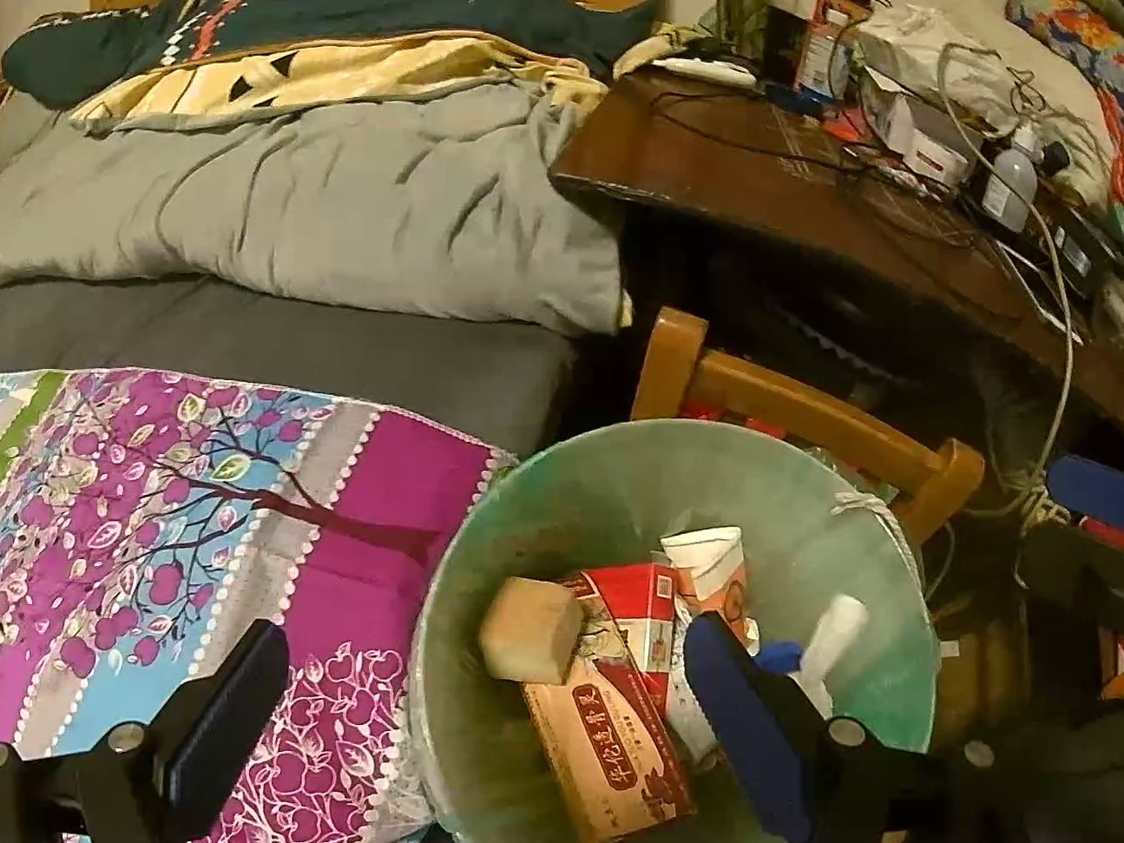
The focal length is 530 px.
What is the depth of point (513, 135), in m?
0.356
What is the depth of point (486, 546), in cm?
24.3
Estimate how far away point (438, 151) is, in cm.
36.1
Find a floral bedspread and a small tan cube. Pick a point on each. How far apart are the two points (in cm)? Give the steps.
Floral bedspread: pixel (100, 527), depth ≈ 29.9 cm
Small tan cube: pixel (529, 633), depth ≈ 25.0 cm
Difference across the image ≈ 29.4 cm
Depth difference = 29.9 - 25.0 = 4.9 cm
Straight-line distance = √(difference across the image² + depth difference²) = √(29.4² + 4.9²) = 29.8 cm
